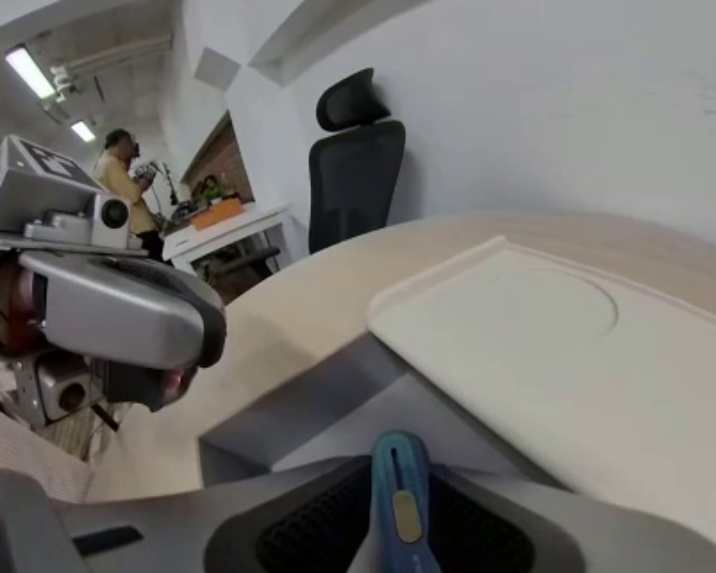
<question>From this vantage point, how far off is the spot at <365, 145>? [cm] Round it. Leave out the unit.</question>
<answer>86</answer>
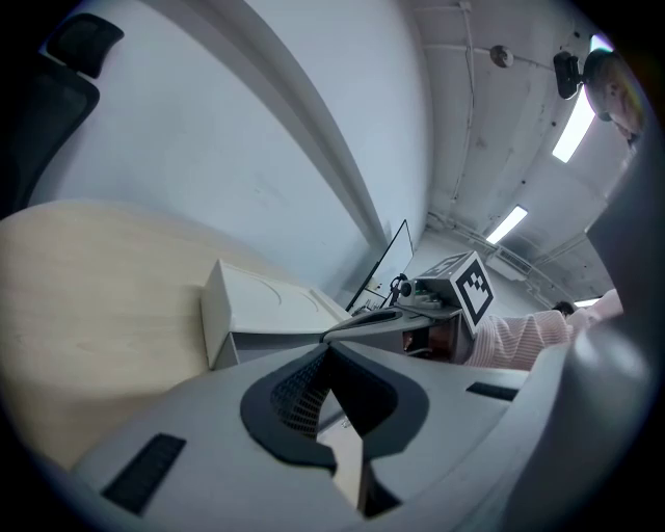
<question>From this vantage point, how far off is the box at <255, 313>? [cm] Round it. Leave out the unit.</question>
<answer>18</answer>
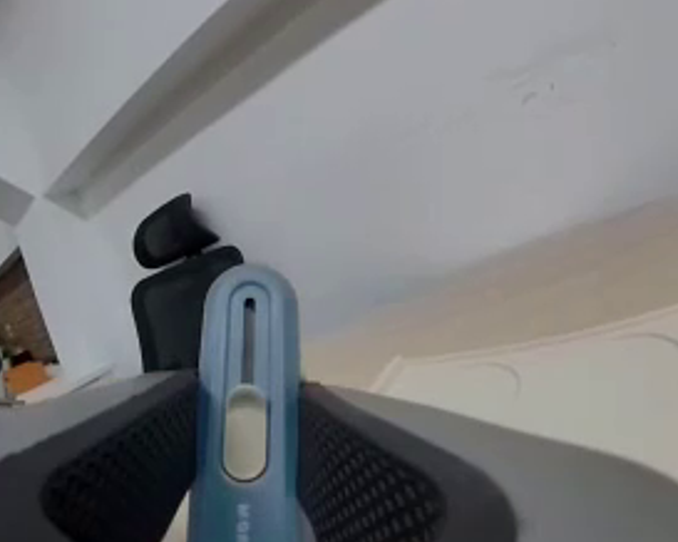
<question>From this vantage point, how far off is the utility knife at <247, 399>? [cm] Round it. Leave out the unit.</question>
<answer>11</answer>
